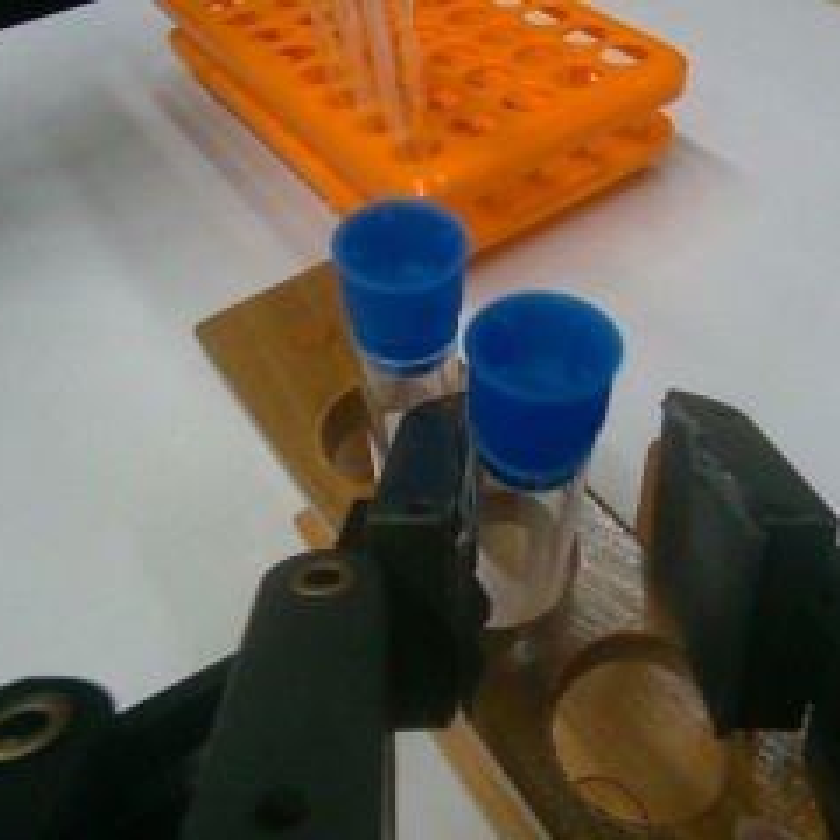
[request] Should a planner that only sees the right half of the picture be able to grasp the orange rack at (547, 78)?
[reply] yes
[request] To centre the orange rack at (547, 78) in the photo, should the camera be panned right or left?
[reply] right
